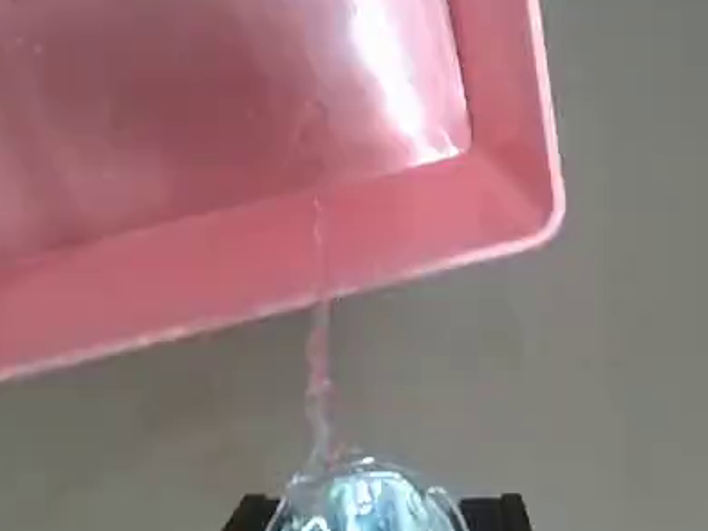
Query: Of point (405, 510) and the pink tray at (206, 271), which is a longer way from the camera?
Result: My answer is the pink tray at (206, 271).
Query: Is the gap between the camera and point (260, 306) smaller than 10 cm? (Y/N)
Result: N
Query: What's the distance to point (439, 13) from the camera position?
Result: The depth is 30.3 cm.
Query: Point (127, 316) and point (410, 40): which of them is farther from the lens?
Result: The farther one is point (410, 40).
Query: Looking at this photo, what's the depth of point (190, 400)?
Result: Depth: 37.1 cm.
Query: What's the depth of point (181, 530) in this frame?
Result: 40.2 cm from the camera.
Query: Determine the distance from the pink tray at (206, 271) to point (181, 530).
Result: About 19.6 cm, straight-line.
